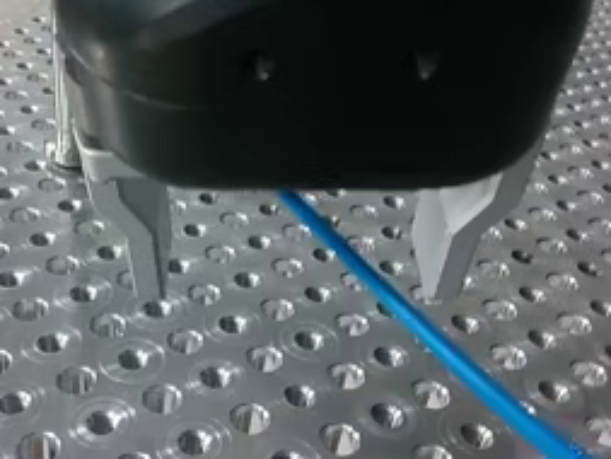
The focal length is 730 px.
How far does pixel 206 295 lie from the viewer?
0.644 feet

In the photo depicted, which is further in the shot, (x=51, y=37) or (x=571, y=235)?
(x=51, y=37)

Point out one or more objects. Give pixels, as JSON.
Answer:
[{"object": "blue cable", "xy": [447, 351]}]

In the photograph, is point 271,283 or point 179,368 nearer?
point 179,368

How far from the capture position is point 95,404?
0.516ft

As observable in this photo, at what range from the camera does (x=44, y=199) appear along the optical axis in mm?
223

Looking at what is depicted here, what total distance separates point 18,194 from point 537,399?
0.161m

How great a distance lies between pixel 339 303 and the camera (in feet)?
0.662

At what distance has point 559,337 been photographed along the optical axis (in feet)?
0.669

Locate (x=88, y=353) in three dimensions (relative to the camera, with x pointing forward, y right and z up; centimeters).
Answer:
(17.0, -5.2, -3.0)

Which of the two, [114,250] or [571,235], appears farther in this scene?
[571,235]

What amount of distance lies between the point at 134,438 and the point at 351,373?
0.056 metres

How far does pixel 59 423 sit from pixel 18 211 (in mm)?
88

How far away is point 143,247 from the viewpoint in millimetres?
160

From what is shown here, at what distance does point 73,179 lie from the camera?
236mm

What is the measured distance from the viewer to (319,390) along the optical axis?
172 mm

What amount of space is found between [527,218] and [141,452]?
0.533 ft

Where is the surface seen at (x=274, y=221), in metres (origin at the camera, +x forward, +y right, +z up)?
(0.233, -0.010, 0.003)
